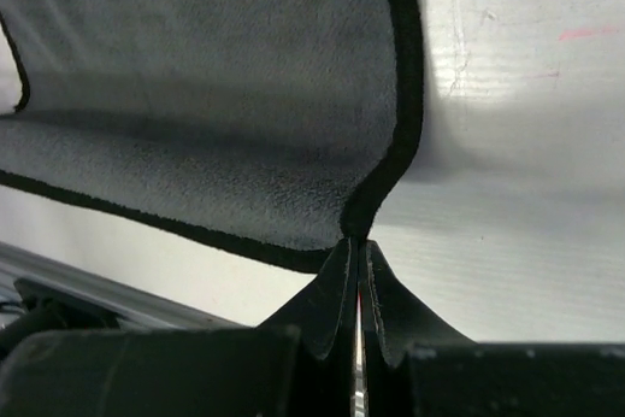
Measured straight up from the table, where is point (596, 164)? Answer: 0.0cm
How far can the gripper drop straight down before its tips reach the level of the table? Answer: 5.0cm
